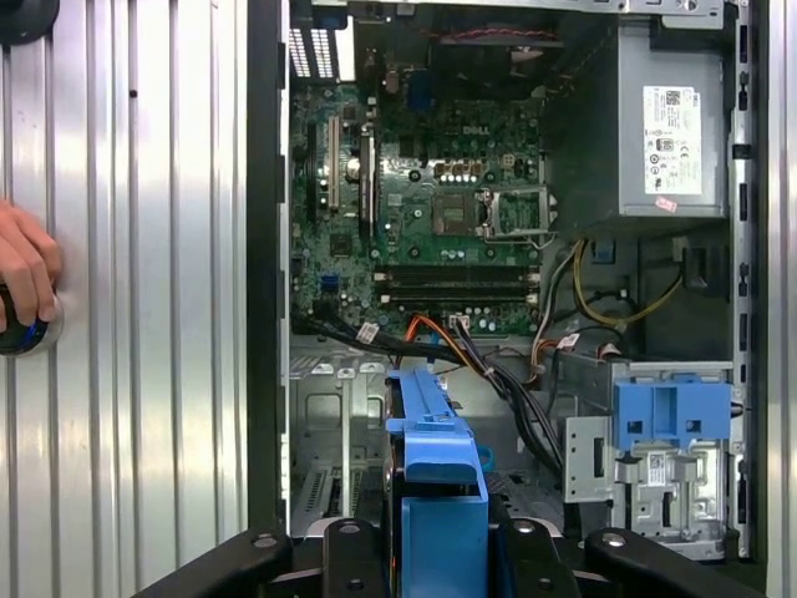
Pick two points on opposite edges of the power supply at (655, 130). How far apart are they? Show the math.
Actual size: about 15.0 cm
Opposite edges: (552, 126), (724, 133)
Apparent size = sqrt((724 - 552)^2 + (133 - 126)^2) = 172 px
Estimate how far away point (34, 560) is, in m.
0.476
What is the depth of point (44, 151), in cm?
48.2
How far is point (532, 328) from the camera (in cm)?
49.0
